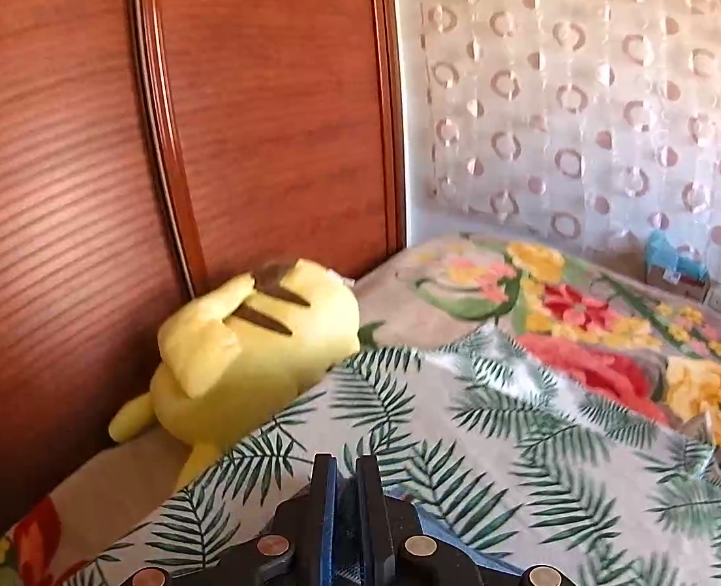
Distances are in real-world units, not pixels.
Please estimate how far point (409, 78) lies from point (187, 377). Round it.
187 cm

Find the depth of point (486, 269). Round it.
110 cm

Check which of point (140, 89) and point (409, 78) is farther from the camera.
Point (409, 78)

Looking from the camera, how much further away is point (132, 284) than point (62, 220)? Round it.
13 cm

